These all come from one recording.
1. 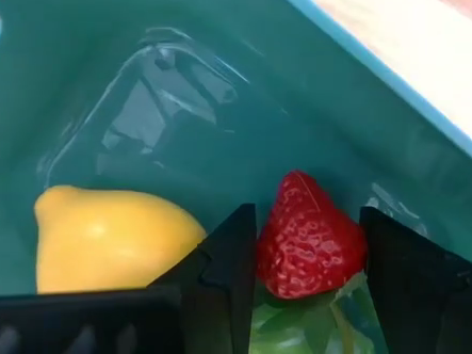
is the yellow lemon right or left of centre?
left
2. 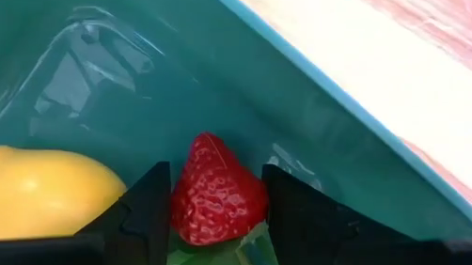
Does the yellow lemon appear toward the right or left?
left
